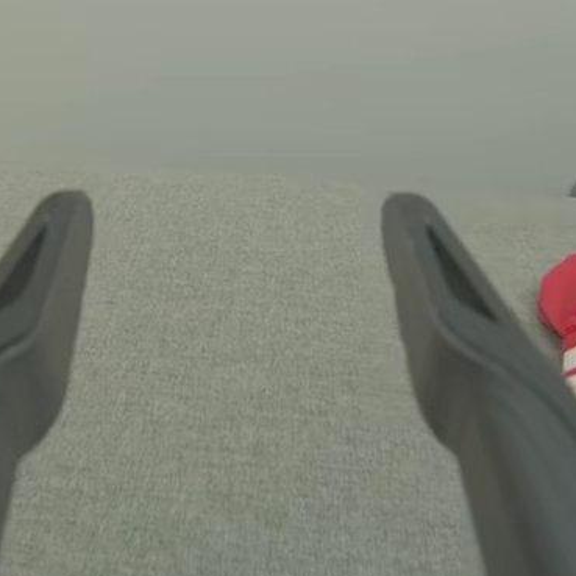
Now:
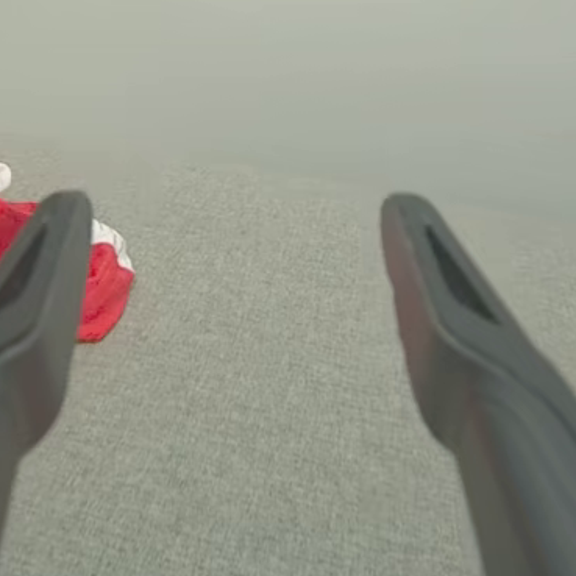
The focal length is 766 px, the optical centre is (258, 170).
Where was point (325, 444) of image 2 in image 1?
[163, 500]
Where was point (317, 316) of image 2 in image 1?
[164, 337]
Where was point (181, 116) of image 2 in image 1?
[51, 111]
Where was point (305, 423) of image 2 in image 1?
[140, 477]
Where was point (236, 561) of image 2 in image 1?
out of view
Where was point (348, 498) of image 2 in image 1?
[187, 569]
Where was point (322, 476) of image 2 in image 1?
[157, 544]
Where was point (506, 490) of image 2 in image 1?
on the gripper
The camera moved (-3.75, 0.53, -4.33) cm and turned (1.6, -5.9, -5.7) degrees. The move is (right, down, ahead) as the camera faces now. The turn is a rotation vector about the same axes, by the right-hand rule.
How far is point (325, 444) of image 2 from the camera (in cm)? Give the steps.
Match in image 1: (163, 500)
Lens distortion: small
With the camera's turn undone = (163, 500) rotated by (-1.6, 5.9, 5.7) degrees = (208, 515)
Disparity in x = 208 − 325 = -117 px
Pixels from centre = 208 − 258 = -50 px
Depth = (focal length × move right − pixels from centre × move ahead) ÷ disparity = (766 × (-3.75) − (-50) × (-4.33)) ÷ (-117) = (-2872.5 − 216.5) ÷ (-117) = -3089 ÷ (-117) = 26.4 cm
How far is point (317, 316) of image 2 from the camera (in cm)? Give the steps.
Match in image 1: (164, 337)
Lens distortion: small
With the camera's turn undone = (164, 337) rotated by (-1.6, 5.9, 5.7) degrees = (226, 352)
Disparity in x = 226 − 317 = -91 px
Pixels from centre = 226 − 258 = -32 px
Depth = (focal length × move right − pixels from centre × move ahead) ÷ disparity = (766 × (-3.75) − (-32) × (-4.33)) ÷ (-91) = (-2872.5 − 138.56) ÷ (-91) = -3011.06 ÷ (-91) = 33.1 cm
